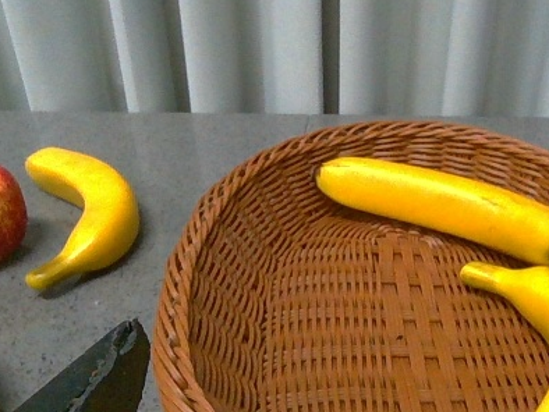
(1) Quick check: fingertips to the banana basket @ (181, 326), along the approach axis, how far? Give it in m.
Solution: 0.104 metres
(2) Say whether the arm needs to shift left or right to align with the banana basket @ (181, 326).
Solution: left
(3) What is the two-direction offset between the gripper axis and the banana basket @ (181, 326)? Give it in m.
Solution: left: 0.063 metres; down: 0.094 metres
